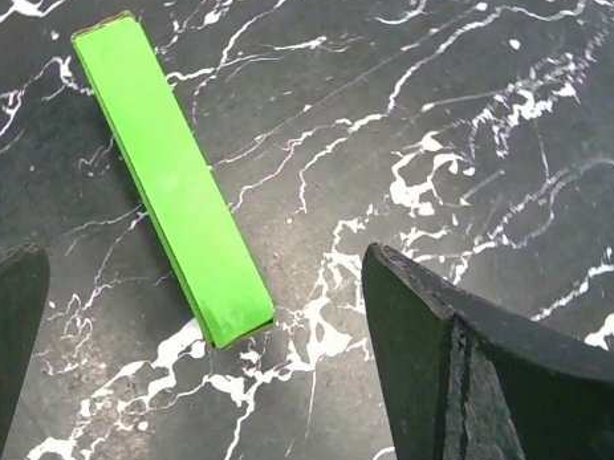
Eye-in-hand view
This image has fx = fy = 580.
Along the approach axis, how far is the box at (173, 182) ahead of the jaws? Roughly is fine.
51 mm
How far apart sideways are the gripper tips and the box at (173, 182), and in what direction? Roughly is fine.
left by 12 mm
